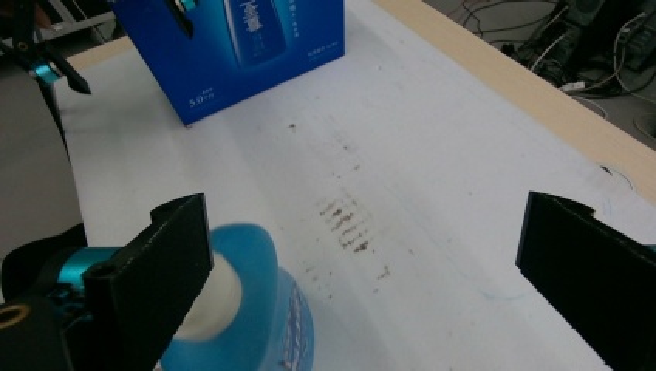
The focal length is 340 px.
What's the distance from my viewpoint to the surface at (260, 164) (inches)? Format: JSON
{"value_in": 15.5}

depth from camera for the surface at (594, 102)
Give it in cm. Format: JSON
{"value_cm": 134.0}

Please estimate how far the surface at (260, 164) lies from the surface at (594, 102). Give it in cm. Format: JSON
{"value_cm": 152.2}

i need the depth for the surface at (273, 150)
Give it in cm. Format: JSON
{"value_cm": 40.5}

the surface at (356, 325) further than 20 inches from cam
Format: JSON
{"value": false}

